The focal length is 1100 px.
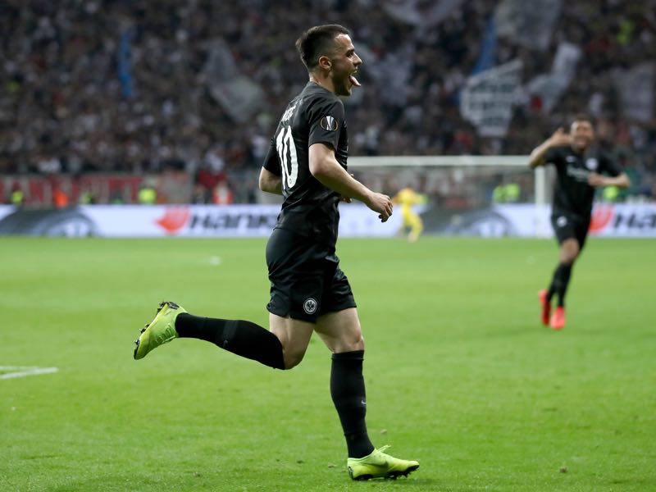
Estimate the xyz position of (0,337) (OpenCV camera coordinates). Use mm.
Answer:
(-3492, 975, 11688)

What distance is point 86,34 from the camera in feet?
146

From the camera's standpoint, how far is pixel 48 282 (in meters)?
19.2

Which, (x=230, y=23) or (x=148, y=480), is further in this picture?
(x=230, y=23)

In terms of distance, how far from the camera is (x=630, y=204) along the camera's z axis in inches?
1371

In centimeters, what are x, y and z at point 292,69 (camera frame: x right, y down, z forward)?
(-141, -697, 4325)

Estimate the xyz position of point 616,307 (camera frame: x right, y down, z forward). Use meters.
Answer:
(3.91, 0.83, 14.86)

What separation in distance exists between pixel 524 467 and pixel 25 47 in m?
42.0

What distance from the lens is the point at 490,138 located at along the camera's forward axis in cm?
4028

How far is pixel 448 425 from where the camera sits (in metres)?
7.07

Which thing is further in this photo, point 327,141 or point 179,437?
point 179,437

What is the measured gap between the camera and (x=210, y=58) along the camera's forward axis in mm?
44125

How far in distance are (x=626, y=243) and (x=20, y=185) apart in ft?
70.1

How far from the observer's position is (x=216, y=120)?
43.0m

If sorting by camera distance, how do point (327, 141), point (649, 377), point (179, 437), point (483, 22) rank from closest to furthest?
point (327, 141) < point (179, 437) < point (649, 377) < point (483, 22)

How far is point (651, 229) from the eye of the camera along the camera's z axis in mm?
33875

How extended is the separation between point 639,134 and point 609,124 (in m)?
1.13

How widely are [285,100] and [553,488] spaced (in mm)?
37818

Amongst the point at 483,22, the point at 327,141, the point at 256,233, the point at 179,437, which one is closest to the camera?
the point at 327,141

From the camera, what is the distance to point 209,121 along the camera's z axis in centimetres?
4284

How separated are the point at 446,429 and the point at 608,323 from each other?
6.57 meters

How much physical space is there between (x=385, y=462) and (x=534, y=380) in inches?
143

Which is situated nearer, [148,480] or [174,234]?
[148,480]
